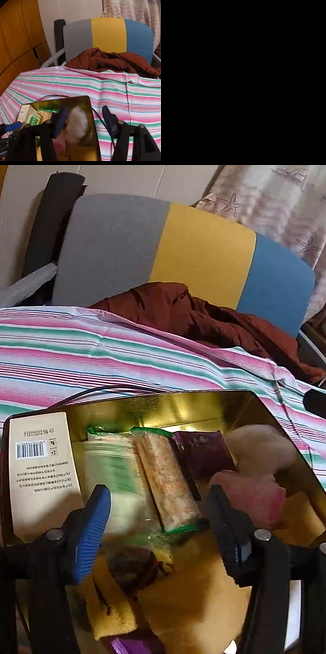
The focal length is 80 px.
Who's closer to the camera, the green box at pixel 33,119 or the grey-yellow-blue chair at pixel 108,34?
The green box

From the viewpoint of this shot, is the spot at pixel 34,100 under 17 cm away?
Nope

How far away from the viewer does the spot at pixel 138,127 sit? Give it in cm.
5.1 cm

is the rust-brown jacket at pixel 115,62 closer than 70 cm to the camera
Yep

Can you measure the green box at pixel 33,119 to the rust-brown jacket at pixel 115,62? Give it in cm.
48.0 cm

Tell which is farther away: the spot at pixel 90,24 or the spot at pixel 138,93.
The spot at pixel 90,24

